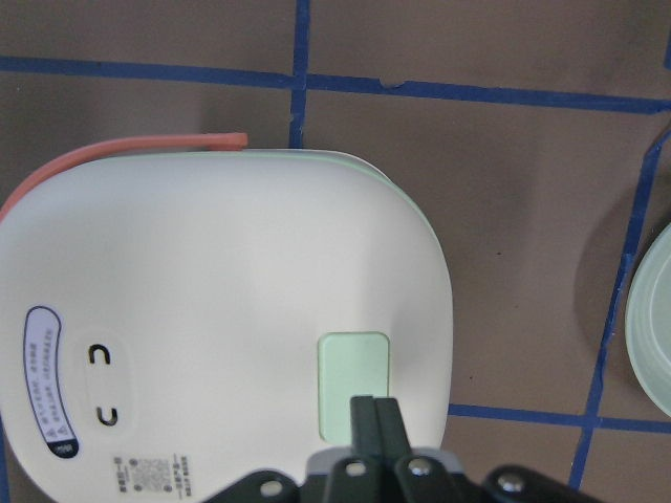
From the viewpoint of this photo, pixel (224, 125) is 342 mm away.
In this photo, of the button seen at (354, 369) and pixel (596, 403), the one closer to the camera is the button seen at (354, 369).
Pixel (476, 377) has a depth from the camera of 381 mm.
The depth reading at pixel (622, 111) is 329 mm.
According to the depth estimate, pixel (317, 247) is 169 mm from the camera.
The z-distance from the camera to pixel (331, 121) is 339 mm.
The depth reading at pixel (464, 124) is 335 mm.
